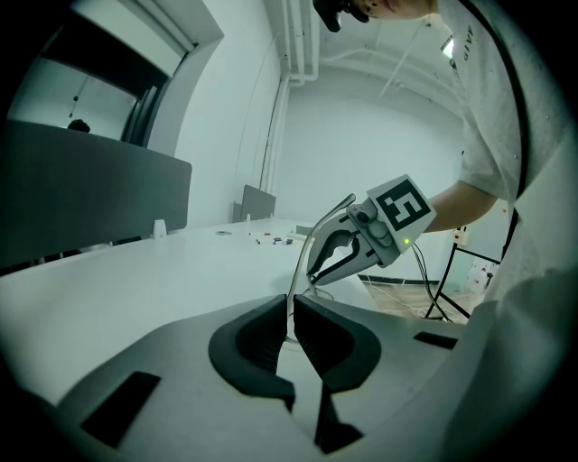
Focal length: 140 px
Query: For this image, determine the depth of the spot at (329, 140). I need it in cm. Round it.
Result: 159
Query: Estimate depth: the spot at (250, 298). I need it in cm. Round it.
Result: 20
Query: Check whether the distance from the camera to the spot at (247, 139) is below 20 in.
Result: no
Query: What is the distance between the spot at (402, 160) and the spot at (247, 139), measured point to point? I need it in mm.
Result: 2042
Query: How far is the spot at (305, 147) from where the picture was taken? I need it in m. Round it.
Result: 1.63
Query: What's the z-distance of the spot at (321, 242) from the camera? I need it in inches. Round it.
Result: 8
